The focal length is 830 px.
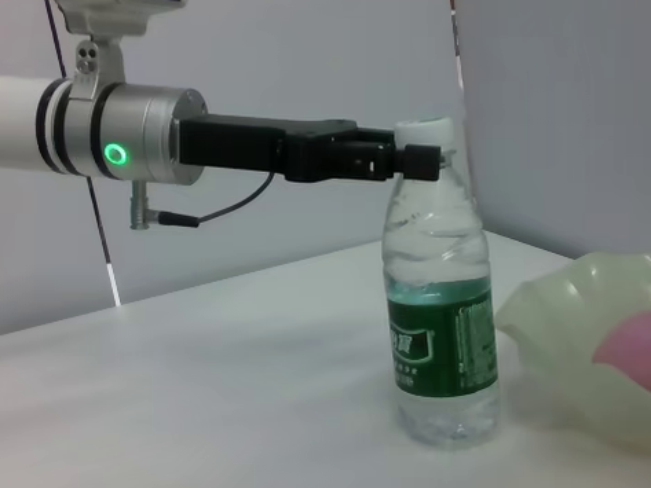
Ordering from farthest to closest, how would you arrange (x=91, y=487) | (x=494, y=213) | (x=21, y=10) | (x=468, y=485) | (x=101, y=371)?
1. (x=494, y=213)
2. (x=21, y=10)
3. (x=101, y=371)
4. (x=91, y=487)
5. (x=468, y=485)

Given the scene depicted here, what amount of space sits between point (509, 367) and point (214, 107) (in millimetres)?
424

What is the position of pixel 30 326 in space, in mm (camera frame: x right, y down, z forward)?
(-286, 80, 826)

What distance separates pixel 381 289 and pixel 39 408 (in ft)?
0.992

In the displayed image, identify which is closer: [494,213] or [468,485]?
[468,485]

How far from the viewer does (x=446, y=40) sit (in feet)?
2.929

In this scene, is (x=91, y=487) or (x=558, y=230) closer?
(x=91, y=487)

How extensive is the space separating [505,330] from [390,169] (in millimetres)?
123

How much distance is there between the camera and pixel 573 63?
711 mm

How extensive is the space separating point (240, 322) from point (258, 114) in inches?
9.21

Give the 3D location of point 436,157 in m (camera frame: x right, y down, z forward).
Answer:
(0.058, -0.045, 0.429)

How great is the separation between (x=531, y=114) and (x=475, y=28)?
12.4 cm

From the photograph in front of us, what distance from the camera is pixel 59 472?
20.11 inches

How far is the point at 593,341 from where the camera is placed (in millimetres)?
534

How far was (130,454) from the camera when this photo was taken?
0.520m

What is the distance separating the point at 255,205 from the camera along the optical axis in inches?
34.29

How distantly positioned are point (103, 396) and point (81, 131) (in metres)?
0.232

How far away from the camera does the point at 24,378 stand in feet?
2.204

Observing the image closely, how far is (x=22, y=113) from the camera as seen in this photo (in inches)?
18.38

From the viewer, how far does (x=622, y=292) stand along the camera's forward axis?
0.553 m

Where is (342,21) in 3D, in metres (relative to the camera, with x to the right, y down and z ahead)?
(0.017, -0.228, 0.852)

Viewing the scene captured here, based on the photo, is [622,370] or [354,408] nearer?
[622,370]

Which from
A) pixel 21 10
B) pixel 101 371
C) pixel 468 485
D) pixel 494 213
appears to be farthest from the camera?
pixel 494 213
